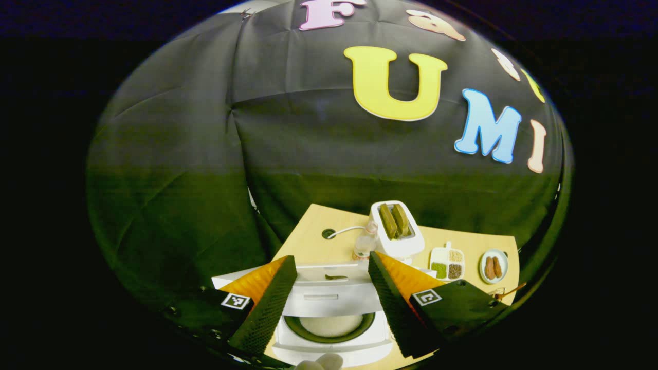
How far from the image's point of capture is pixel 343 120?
1.800 feet

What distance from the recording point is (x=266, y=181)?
79.3 cm

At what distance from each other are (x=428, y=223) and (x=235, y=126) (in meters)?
1.12

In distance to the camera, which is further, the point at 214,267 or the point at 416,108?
the point at 214,267

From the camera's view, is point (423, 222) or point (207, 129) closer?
point (207, 129)

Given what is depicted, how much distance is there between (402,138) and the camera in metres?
0.54

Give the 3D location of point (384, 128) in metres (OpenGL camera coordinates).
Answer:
(0.198, 0.238, -0.530)

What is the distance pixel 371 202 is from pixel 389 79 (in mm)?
588

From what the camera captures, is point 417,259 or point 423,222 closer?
point 417,259

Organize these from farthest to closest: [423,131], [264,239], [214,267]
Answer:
[264,239] → [214,267] → [423,131]

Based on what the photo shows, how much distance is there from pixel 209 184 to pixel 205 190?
37 mm

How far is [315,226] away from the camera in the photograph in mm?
669

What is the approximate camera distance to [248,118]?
0.60 metres

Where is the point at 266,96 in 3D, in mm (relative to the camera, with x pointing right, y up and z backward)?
(-252, 414, -535)

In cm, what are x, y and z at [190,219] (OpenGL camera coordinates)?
(-61.2, -16.6, -52.4)

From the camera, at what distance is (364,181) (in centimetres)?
68.0

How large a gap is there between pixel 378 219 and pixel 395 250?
13.3 centimetres

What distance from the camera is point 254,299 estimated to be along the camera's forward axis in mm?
70

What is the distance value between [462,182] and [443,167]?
0.490 ft

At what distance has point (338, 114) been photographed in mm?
540

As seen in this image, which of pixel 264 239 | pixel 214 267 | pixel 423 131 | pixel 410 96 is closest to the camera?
pixel 410 96

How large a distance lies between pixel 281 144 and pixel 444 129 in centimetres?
65.8

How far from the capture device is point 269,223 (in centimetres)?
100.6
